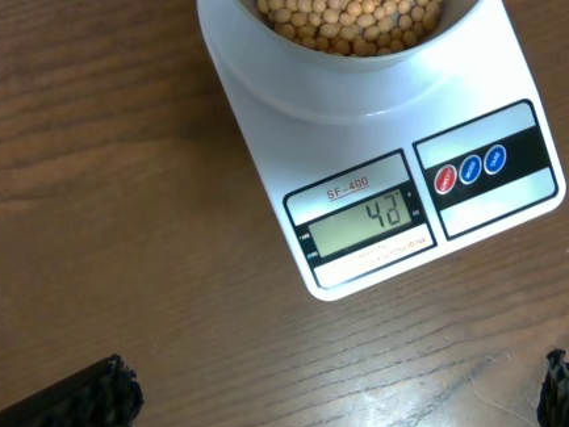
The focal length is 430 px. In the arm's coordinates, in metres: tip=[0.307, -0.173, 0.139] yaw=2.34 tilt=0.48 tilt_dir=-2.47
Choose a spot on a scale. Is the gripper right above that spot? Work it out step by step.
Scale: at (494, 212)
Where the gripper would land: (325, 302)
Offset right in the image ~ 0.090 m
Offset up in the image ~ 0.052 m
Image right, in the arm's axes = (cos(yaw), sin(yaw)) = (cos(2.34), sin(2.34)) = (-0.696, 0.718)
Image up, in the arm's axes = (-sin(yaw), cos(yaw)) = (-0.718, -0.696)
Move = offset right * image right + offset up * image up = 0.090 * (-0.696, 0.718) + 0.052 * (-0.718, -0.696) = (-0.100, 0.028) m
New position = tip + move = (0.307, -0.173) + (-0.100, 0.028) = (0.207, -0.145) m
Distance to move = sqrt((-0.100)**2 + 0.028**2) = 0.104 m
Lined up (within 0.02 m)? 0.104 >= 0.02, so no
